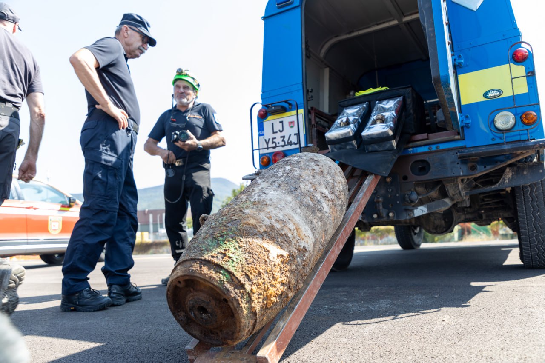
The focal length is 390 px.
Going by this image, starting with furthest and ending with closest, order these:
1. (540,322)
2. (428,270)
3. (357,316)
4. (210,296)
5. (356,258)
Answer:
(356,258)
(428,270)
(357,316)
(540,322)
(210,296)

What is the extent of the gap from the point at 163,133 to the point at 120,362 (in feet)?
10.8

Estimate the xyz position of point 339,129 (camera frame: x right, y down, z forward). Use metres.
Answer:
(0.56, -0.44, 3.26)

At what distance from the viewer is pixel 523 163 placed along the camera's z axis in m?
3.15

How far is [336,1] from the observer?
446 cm

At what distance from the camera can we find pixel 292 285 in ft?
5.48

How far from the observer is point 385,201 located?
3.41 metres

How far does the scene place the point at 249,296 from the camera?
1473mm

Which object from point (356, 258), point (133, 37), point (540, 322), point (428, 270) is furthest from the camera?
point (356, 258)

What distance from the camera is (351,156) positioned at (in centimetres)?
310

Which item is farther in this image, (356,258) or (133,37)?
(356,258)

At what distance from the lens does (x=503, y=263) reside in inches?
175

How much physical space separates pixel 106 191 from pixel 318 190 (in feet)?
5.93

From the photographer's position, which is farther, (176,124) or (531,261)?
(176,124)

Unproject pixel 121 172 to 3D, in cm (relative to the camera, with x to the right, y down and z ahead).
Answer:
(-121, -7, 315)

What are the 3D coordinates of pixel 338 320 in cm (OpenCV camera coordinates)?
(39, 83, 233)

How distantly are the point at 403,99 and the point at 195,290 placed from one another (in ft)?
8.89

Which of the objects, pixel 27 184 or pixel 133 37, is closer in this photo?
pixel 133 37

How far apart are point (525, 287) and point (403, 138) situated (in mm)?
1433

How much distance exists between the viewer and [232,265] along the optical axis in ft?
4.81

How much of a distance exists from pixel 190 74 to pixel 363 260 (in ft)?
12.5

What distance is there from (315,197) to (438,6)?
2.03m

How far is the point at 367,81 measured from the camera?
6.21m
